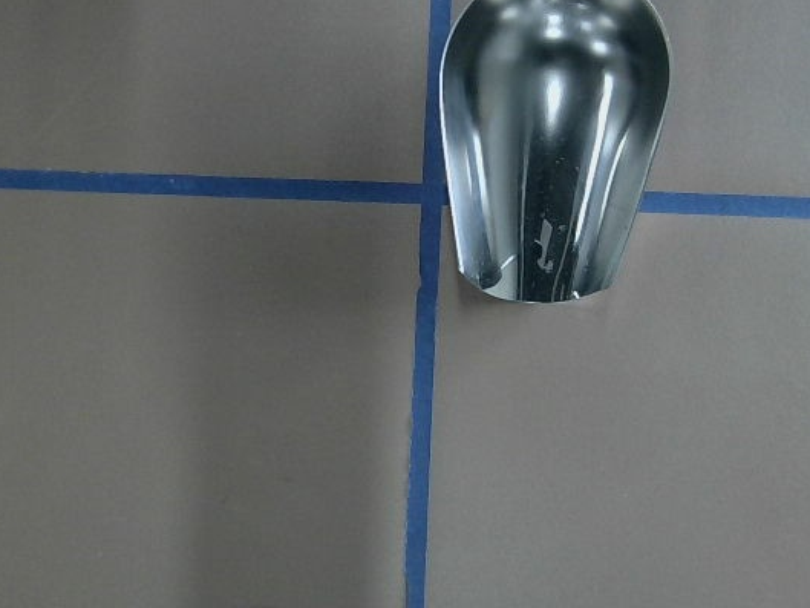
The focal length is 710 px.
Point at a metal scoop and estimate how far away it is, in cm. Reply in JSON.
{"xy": [551, 150], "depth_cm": 30.7}
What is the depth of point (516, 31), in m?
0.298
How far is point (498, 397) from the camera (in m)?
0.338
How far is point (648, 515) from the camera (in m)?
0.333
